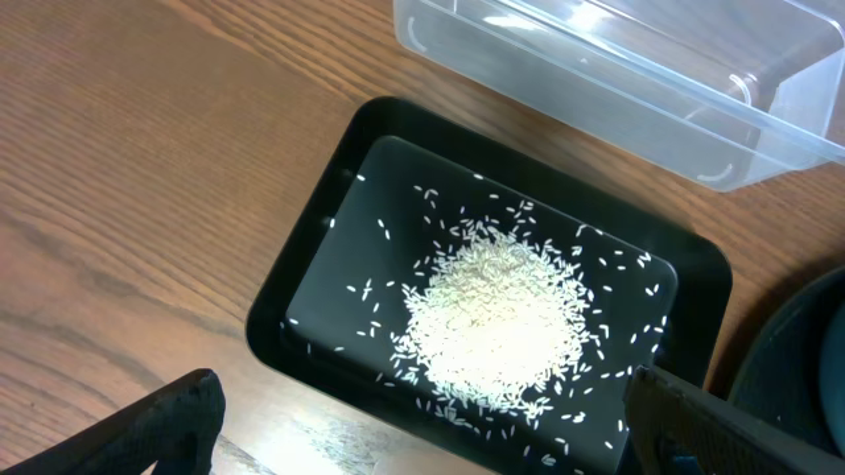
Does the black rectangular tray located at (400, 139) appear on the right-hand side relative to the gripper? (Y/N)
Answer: N
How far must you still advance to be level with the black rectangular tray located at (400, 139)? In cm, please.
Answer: 24.4 centimetres
